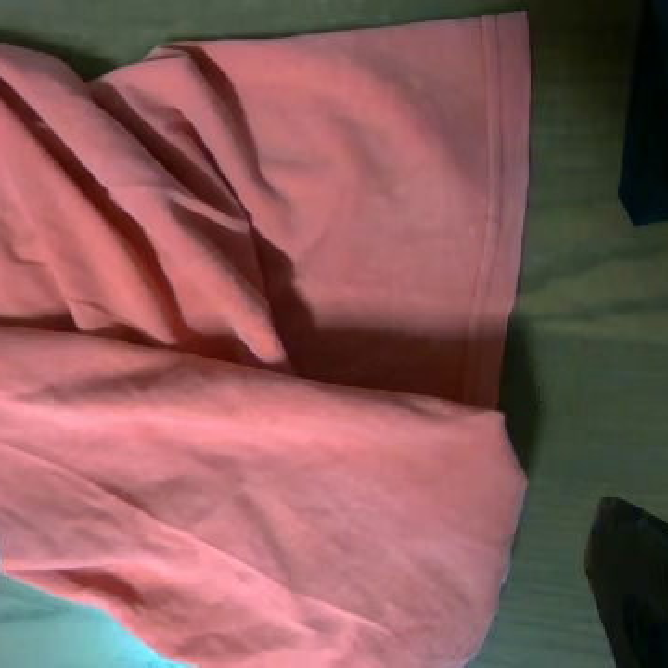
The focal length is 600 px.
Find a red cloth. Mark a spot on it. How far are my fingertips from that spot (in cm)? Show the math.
Where the fingertips would meet: pixel (284, 552), depth ≈ 9.5 cm
Red cloth: pixel (108, 305), depth ≈ 29.4 cm
Ahead = object depth − fingertip depth = 29.4 − 9.5 = 19.9 cm
Right of the fingertips ≈ -8.6 cm
Down from the fingertips ≈ -4.8 cm
Straight-line distance = √(ahead² + right² + down²) = √(19.9² + (-8.6)² + (-4.8)²) = 22.2 cm
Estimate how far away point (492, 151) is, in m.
0.266
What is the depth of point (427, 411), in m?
0.240
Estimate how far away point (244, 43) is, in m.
0.278
